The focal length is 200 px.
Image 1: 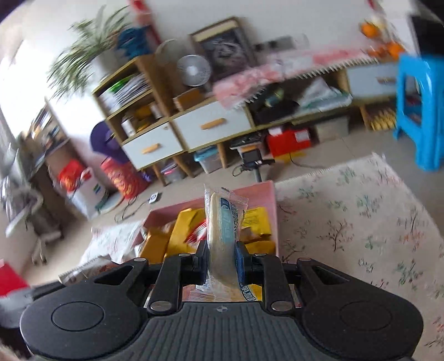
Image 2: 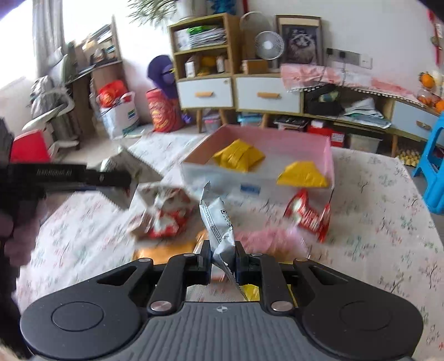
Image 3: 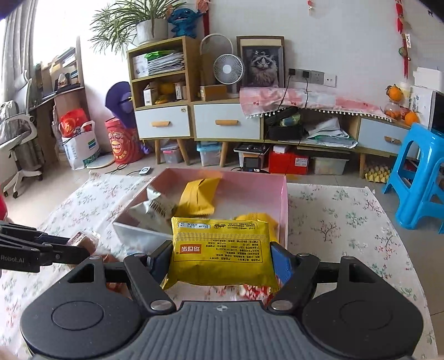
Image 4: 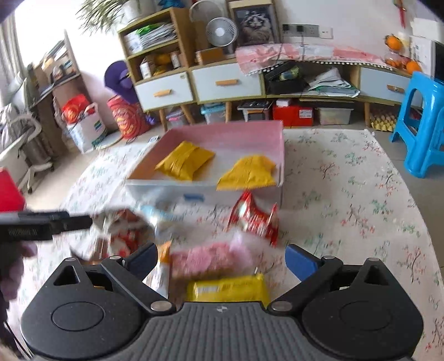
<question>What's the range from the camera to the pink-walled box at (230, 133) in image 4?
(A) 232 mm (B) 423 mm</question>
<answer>(B)</answer>
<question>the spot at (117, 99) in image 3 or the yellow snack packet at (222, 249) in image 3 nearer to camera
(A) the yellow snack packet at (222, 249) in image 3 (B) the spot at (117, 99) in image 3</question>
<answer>(A)</answer>
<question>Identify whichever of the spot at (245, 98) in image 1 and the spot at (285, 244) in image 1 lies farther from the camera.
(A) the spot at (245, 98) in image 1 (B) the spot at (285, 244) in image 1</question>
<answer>(A)</answer>
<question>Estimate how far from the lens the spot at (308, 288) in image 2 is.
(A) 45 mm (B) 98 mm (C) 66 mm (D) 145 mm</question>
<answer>(C)</answer>
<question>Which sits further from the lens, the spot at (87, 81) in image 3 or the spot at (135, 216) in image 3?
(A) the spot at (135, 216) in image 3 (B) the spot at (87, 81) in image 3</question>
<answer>(B)</answer>
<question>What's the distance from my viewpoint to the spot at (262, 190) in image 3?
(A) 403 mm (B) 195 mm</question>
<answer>(A)</answer>
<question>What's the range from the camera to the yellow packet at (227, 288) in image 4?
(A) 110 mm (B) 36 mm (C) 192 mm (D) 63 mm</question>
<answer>(C)</answer>
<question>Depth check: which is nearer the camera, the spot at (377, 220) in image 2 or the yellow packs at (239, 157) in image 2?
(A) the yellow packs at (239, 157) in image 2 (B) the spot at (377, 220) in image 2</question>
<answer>(B)</answer>
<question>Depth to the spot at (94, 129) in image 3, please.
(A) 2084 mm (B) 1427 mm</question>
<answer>(B)</answer>
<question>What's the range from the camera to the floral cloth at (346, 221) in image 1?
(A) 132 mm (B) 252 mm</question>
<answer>(B)</answer>
